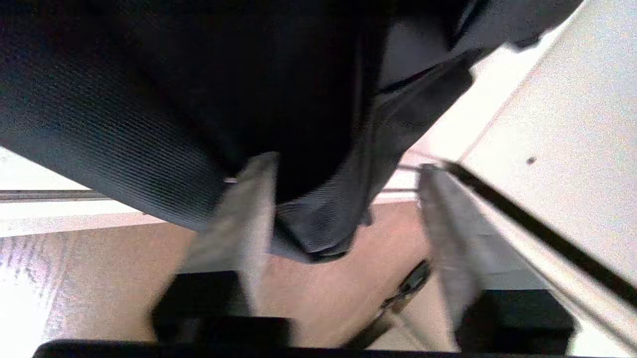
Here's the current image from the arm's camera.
Operator: Depth reading at the point at (x=319, y=290)?
1) 242 mm
2) 440 mm
3) 801 mm
Robot: 3) 801 mm
Operator: Depth reading at the point at (x=527, y=186)?
1) 542 mm
2) 362 mm
Robot: 1) 542 mm
Operator: Depth reading at the point at (x=107, y=224)?
1) 262 mm
2) 423 mm
3) 682 mm
Robot: 1) 262 mm
